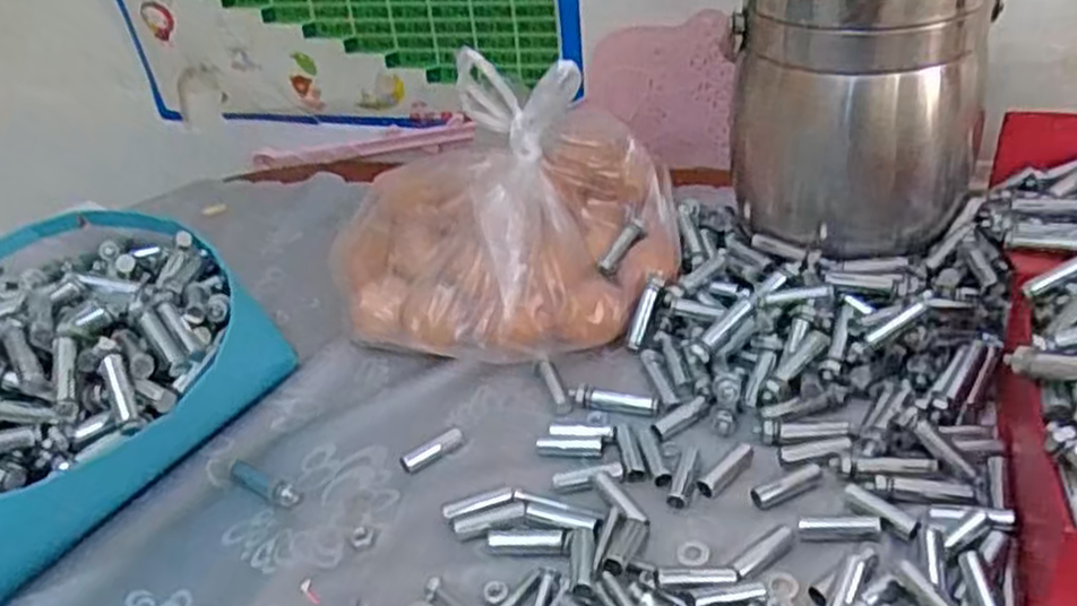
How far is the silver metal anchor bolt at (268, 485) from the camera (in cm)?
52.2
